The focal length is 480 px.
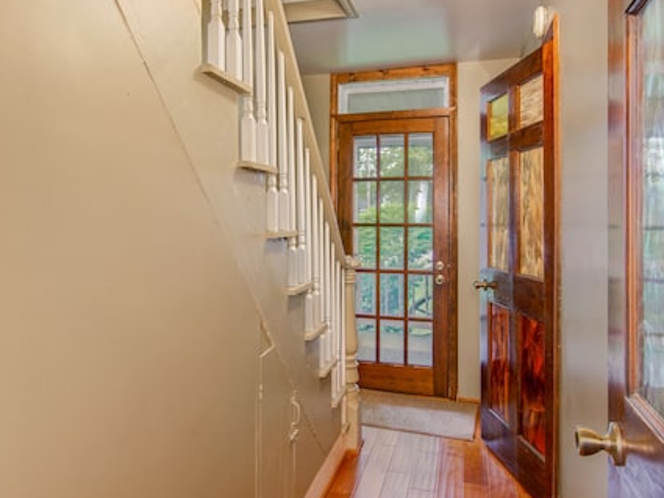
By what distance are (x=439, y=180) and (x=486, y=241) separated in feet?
2.83

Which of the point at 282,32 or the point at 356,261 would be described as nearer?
the point at 282,32

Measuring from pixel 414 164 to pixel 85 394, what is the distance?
3.11 meters

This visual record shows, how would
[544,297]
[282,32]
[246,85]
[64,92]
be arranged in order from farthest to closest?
[544,297]
[282,32]
[246,85]
[64,92]

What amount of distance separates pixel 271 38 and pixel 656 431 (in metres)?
1.44

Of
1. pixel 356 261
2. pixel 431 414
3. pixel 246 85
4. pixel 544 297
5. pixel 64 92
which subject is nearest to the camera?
pixel 64 92

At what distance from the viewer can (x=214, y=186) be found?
1.23 metres

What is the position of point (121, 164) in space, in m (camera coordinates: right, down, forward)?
(-0.40, -0.16, 0.90)

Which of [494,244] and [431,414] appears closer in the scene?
[494,244]

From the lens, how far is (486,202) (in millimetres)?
2829

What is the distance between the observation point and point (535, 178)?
2238 millimetres

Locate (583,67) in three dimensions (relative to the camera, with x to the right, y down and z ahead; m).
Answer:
(0.87, -0.63, 1.66)

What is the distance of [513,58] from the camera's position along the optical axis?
3358 mm

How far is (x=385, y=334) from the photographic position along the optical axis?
3719 mm

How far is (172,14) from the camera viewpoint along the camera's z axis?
1.04 metres

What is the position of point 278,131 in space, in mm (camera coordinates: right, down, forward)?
(-186, -410, 1676)

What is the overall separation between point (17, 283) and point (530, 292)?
2092 millimetres

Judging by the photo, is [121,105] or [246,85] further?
[246,85]

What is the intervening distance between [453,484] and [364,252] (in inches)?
71.8

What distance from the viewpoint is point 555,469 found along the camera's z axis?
2.04 m

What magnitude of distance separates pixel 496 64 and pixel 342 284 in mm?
2105

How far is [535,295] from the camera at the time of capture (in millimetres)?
2216

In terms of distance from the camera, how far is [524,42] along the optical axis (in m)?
3.05
